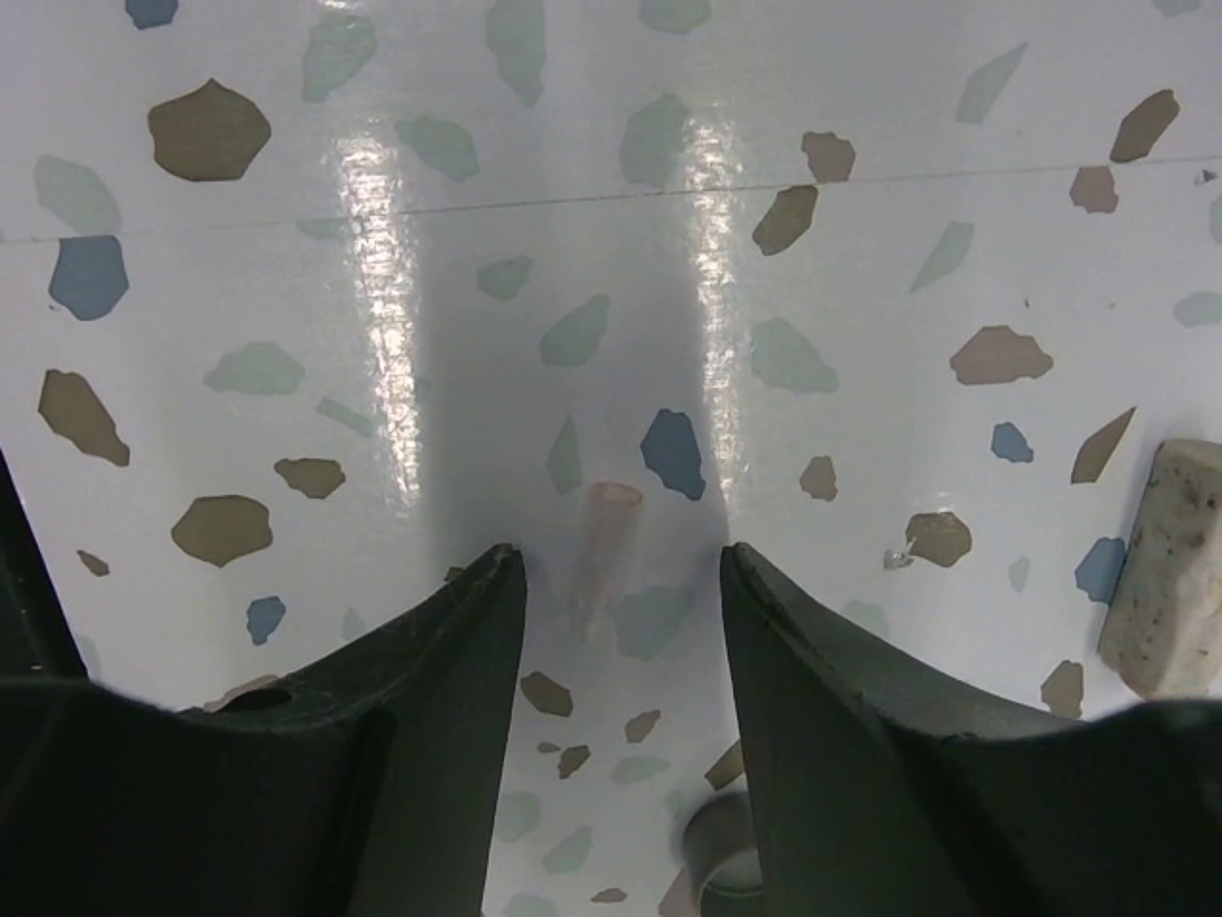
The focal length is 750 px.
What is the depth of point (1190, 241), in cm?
14.2
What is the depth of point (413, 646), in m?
0.09
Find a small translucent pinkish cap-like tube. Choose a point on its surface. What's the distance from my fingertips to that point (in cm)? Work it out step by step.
Where the fingertips would meet: pixel (619, 560), depth ≈ 14.9 cm
Small translucent pinkish cap-like tube: pixel (613, 507), depth ≈ 15.0 cm
Ahead = object depth - fingertip depth = 15.0 - 14.9 = 0.1 cm
Right of the fingertips ≈ -0.1 cm
Down from the fingertips ≈ -1.0 cm
Straight-line distance = √(ahead² + right² + down²) = √(0.1² + (-0.1)² + (-1.0)²) = 1.0 cm
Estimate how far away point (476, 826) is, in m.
0.11
